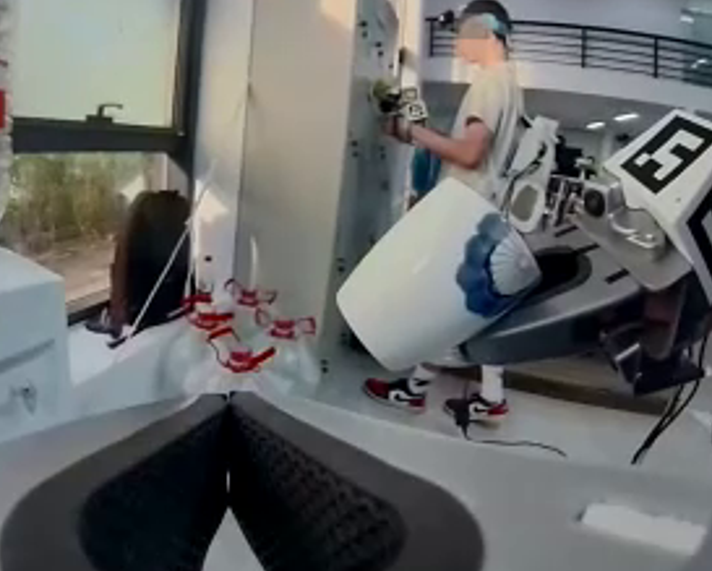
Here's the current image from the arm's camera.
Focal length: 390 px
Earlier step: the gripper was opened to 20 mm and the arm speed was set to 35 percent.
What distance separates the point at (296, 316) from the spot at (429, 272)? Approximately 5 feet.
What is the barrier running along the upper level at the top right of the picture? A black metal railing
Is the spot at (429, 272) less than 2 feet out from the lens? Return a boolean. True
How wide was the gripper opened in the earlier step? The gripper was opened to 20 mm.
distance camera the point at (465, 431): Maybe 6 feet.
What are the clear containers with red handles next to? They are next to the window.
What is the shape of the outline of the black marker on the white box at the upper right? Square
